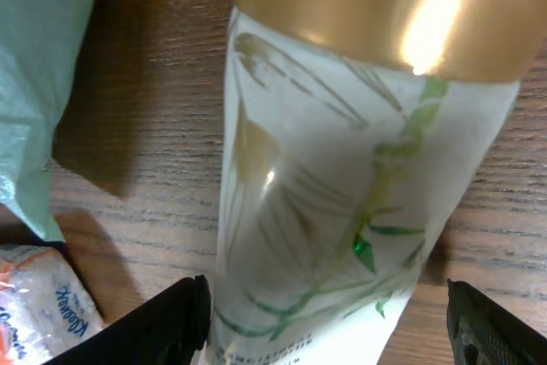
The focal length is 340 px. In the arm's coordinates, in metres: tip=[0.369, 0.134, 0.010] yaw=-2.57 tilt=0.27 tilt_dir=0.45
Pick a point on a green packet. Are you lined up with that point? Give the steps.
Green packet: pixel (36, 15)
Going straight down, the gripper lands at: (336, 258)
Offset right in the image ≈ -0.068 m
Offset up in the image ≈ 0.072 m
Image right, in the arm's axes = (cos(yaw), sin(yaw)) = (cos(-2.57), sin(-2.57)) = (-0.841, -0.541)
Image up, in the arm's axes = (-sin(yaw), cos(yaw)) = (0.541, -0.841)
Move = offset right × image right + offset up × image up = -0.068 × (-0.841, -0.541) + 0.072 × (0.541, -0.841) = (0.096, -0.024) m
New position = tip + move = (0.369, 0.134) + (0.096, -0.024) = (0.465, 0.110) m
Length of the move = √(0.096² + (-0.024)²) = 0.099 m
Lined up (within 0.02 m)? 0.099 ≥ 0.02, so no
